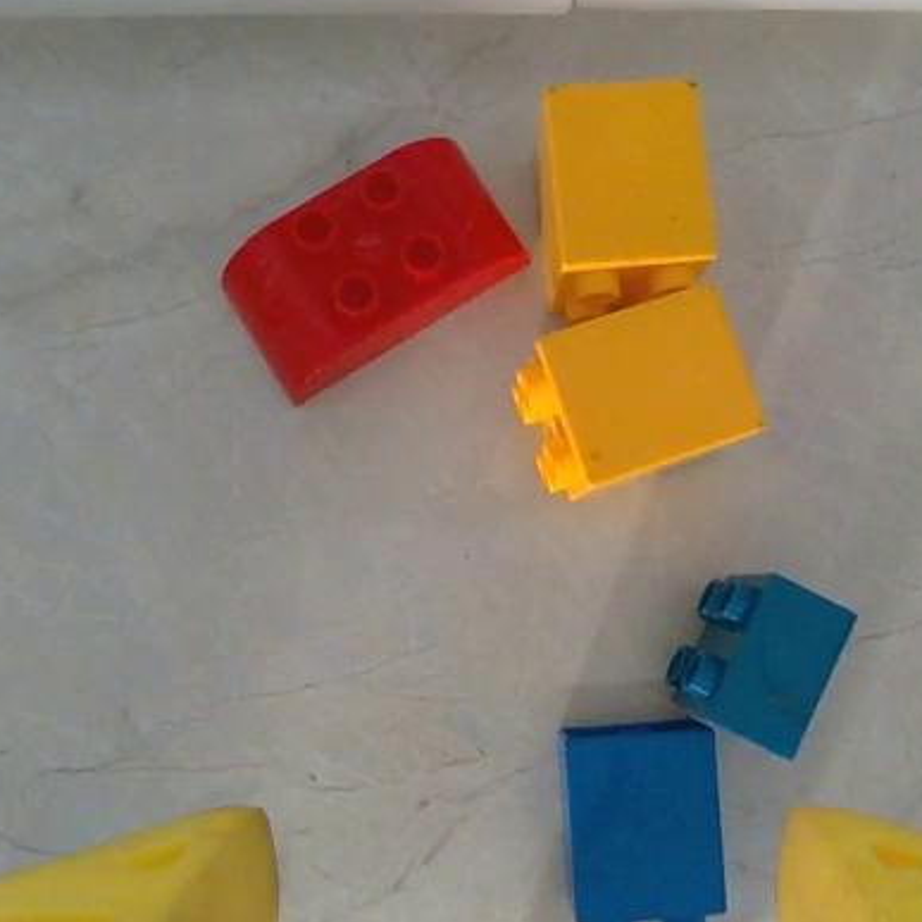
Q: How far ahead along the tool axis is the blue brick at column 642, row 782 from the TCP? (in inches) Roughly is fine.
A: The blue brick at column 642, row 782: 3 inches.
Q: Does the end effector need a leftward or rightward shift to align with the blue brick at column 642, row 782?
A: That's right.
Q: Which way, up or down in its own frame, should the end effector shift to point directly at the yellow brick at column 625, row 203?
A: Shift up.
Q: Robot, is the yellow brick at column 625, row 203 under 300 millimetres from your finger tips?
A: yes
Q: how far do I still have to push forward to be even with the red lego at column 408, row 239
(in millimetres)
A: It's 129 millimetres.
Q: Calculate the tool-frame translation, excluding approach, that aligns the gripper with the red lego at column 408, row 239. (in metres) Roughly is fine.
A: Shift 0.02 metres left and 0.04 metres up.
